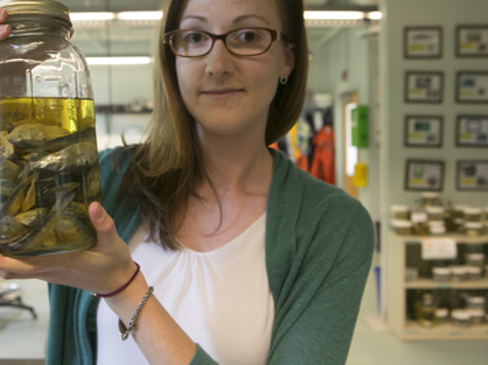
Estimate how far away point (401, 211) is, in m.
3.695
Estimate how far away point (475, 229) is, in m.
3.541
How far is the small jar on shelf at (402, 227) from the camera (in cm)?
363.3
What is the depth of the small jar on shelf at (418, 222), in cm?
360.2
